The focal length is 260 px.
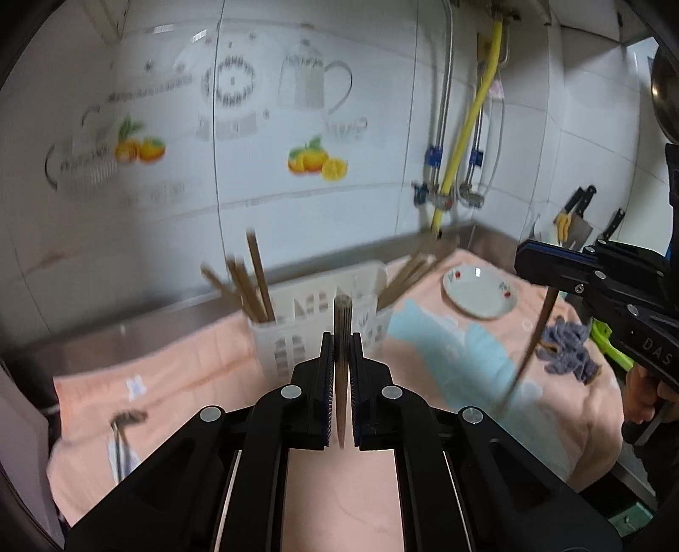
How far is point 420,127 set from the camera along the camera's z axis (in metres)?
0.418

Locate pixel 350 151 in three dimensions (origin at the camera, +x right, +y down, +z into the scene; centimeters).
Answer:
(1.4, -18.9, 36.9)

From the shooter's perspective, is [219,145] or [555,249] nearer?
[555,249]

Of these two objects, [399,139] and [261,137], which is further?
[399,139]

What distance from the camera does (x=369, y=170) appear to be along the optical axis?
40.8 centimetres

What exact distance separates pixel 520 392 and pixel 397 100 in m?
0.530

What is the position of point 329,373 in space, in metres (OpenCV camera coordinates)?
(-0.005, 0.036, 0.092)

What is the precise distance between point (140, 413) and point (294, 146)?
423 millimetres

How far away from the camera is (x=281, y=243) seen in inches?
15.11

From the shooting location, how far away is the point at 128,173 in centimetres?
20.8

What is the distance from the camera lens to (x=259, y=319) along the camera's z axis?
0.245 meters

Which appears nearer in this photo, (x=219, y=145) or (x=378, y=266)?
(x=219, y=145)

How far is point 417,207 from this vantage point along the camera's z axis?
523mm

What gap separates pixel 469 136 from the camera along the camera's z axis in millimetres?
427

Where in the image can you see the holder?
(323,306)

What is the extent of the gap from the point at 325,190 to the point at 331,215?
4.4 cm

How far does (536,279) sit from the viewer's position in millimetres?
110

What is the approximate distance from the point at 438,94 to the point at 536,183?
13.10 inches
